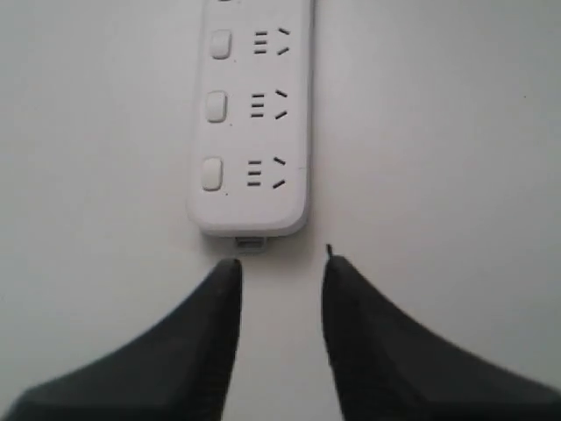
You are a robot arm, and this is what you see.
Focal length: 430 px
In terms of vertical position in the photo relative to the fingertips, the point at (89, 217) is further up.
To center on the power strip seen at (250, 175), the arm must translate left.
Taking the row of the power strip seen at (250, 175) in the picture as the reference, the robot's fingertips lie below it.
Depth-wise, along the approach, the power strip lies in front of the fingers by 5.3 inches.
